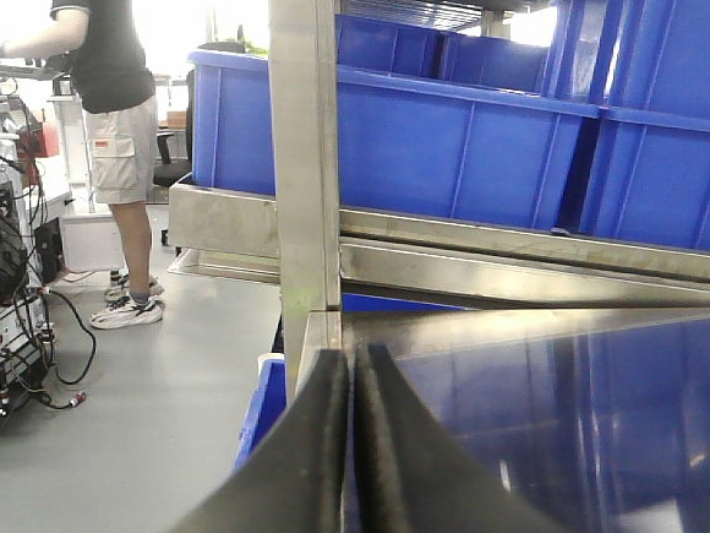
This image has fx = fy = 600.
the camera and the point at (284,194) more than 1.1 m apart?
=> No
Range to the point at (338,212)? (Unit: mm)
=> 642 mm
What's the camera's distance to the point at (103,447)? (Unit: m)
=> 1.793 m
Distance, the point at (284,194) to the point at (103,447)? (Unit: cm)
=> 146.4 cm
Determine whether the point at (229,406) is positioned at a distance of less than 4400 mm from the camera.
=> Yes
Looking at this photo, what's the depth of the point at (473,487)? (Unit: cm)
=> 7.4 cm
